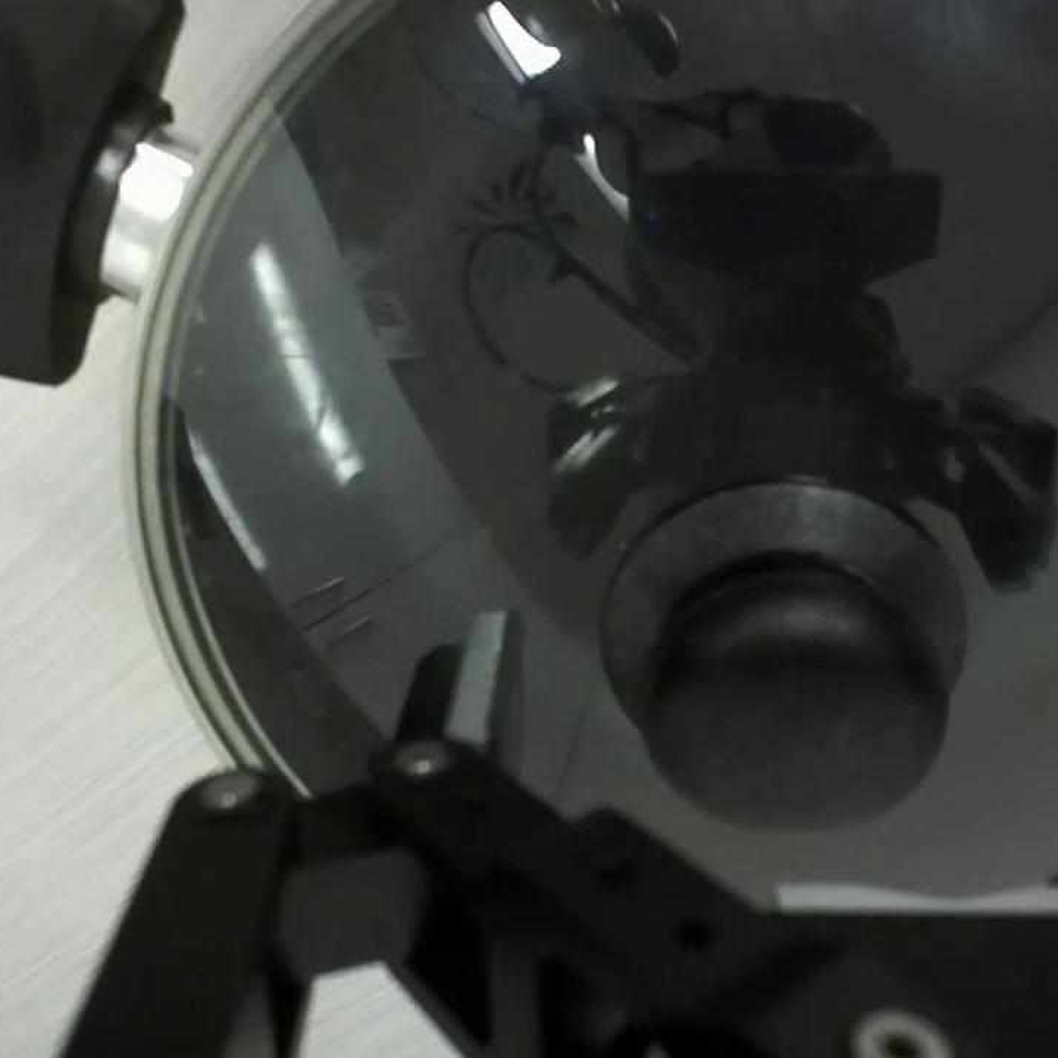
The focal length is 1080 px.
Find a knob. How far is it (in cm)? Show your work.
Pixel: (795, 707)
Endpoints: (665, 636), (927, 767)
Apparent span = √((927 - 665)² + (767 - 636)²) = 293 px
Physical span ≈ 4.4 cm
Distance from the camera = focal length · physical span / apparent span = 1080 · 4.4 / 293 = 16.2 cm
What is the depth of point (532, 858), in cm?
9.4
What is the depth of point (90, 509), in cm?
35.4
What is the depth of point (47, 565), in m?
0.366
